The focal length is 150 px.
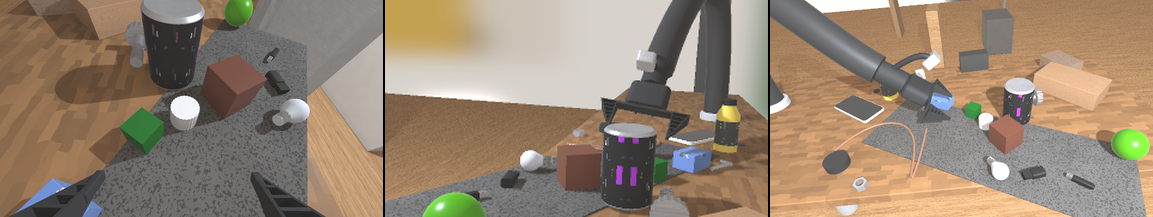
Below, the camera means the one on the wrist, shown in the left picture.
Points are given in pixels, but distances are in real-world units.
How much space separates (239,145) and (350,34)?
1145 millimetres

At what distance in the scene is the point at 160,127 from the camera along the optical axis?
171 mm

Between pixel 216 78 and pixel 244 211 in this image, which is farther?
pixel 216 78

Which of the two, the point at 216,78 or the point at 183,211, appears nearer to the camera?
the point at 183,211

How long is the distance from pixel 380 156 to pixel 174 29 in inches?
62.26

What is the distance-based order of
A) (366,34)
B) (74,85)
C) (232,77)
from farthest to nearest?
(366,34) → (74,85) → (232,77)

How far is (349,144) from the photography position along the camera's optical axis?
102.5 cm

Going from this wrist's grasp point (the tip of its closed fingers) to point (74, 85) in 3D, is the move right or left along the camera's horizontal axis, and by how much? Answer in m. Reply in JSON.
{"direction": "left", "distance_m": 0.168}

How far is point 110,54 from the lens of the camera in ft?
0.912

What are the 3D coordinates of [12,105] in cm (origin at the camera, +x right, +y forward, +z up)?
(-23.5, 19.8, 0.3)

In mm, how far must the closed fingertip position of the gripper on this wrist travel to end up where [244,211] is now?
101

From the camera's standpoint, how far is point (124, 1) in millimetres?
287

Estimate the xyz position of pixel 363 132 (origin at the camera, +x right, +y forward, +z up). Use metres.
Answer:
(1.182, 1.031, -0.166)

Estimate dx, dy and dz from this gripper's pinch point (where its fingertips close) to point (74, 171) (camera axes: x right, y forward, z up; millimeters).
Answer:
(-117, 54, -20)

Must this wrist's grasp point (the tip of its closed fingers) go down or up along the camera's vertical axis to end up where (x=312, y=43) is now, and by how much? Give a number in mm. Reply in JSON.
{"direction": "up", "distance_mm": 510}

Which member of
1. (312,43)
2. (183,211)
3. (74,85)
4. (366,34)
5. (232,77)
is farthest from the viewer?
(312,43)

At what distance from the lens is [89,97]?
8.64 inches

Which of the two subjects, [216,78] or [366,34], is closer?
[216,78]

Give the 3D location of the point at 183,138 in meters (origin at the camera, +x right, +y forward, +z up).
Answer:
(-0.011, 0.197, -0.039)

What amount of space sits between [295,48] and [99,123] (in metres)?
0.442

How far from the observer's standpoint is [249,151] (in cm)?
19.7

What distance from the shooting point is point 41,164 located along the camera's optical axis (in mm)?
163

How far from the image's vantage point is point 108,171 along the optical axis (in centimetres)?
16.4

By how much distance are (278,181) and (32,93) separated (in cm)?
34.8

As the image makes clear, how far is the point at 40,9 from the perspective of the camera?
313 mm

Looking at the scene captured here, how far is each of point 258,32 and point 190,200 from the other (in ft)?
1.346

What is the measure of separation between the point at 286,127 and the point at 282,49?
0.731 feet
